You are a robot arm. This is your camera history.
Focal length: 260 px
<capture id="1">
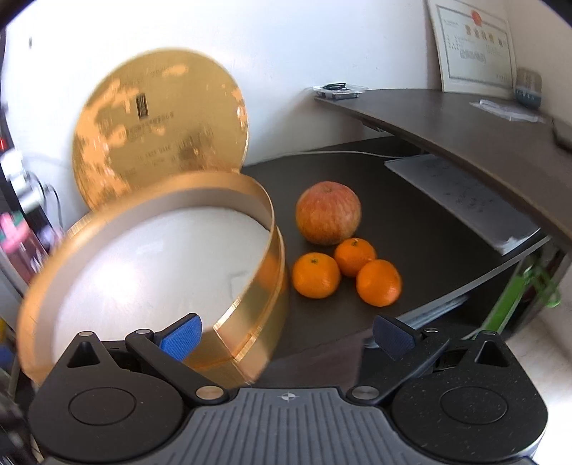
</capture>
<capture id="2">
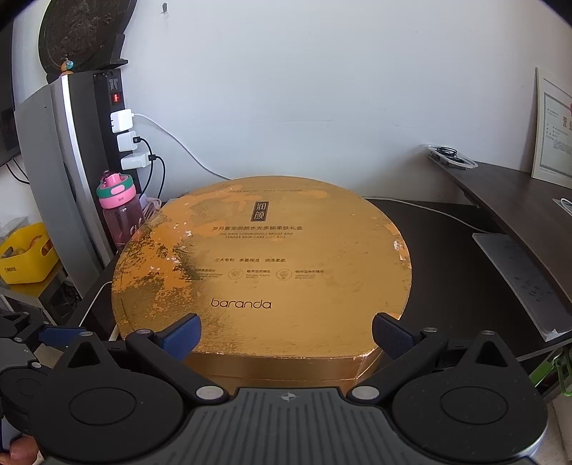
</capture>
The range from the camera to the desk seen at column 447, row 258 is 16.8 inches.
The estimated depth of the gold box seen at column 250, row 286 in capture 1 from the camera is 7.1 inches.
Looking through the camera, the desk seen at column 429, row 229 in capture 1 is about 12.6 inches away.
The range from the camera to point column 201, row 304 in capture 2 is 9.4 inches.
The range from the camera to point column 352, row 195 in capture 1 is 11.8 inches.
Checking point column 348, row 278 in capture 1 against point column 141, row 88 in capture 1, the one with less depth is point column 348, row 278 in capture 1.
